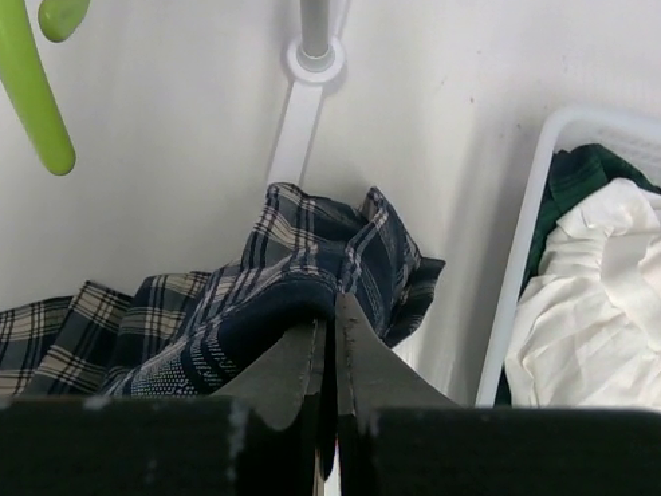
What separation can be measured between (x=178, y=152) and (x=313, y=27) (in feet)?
0.478

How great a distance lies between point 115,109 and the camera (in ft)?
1.433

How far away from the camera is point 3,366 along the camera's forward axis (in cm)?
39.4

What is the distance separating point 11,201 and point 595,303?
0.447 meters

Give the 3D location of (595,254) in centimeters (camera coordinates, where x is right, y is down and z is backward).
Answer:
(18.8, 0.4, -38.3)

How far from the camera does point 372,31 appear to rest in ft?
1.470

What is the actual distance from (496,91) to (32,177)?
38.2 centimetres

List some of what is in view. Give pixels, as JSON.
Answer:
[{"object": "lime-green hanger", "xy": [18, 50]}]

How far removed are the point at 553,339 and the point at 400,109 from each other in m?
0.215

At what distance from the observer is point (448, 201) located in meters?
0.442

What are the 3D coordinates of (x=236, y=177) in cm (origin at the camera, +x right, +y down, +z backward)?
(-7.5, -5.7, -43.3)

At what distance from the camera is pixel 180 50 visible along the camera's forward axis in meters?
0.441

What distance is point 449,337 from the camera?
1.428 feet

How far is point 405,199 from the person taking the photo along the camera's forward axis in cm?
44.0

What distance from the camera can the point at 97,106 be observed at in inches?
17.20
